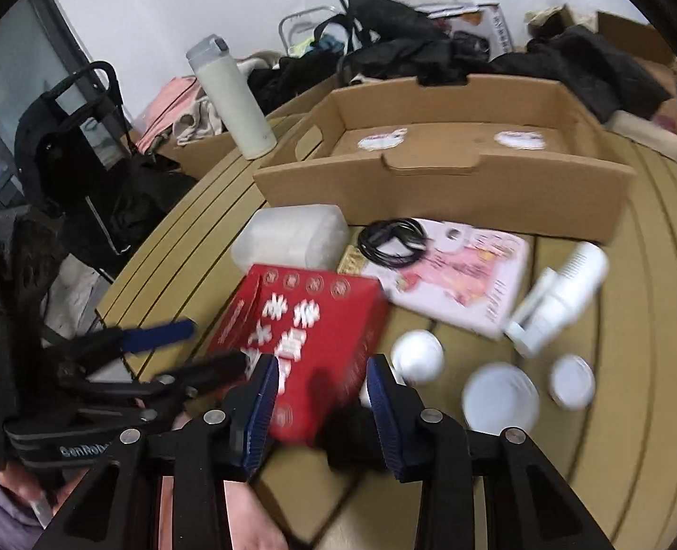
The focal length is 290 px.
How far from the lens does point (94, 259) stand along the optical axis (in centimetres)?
68.7

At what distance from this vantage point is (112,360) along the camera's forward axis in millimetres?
141

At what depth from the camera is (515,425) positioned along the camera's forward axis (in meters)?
0.11

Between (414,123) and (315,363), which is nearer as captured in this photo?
(315,363)

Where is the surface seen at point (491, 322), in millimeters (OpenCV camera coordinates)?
(86, 26, 147)

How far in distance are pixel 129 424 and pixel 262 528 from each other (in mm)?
92

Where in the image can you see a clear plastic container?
(290,239)

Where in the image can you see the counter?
(635, 343)

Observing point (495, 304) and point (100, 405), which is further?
point (495, 304)

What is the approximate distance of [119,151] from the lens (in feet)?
3.53

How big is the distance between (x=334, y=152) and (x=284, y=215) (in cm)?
16.7

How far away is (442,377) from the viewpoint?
0.505 ft

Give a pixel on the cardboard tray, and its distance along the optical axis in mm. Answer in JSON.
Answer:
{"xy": [446, 192], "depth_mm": 193}

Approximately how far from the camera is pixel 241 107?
1.209ft

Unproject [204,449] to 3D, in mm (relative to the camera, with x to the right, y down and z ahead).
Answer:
(-32, 43, 57)

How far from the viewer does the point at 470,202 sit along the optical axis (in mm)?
191

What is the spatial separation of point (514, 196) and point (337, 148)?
0.25m

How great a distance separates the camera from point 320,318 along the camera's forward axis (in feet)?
0.55

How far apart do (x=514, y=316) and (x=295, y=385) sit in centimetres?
12.9

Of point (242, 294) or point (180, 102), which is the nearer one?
point (242, 294)
